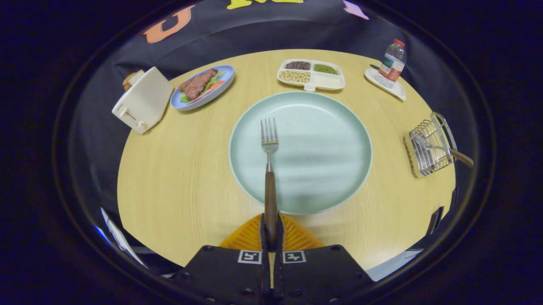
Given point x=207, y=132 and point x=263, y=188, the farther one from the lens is point x=207, y=132.
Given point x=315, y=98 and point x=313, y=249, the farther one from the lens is point x=315, y=98.
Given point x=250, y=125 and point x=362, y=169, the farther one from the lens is point x=250, y=125.
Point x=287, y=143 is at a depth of 8.1 inches.
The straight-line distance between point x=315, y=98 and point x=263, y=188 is 7.5 inches.
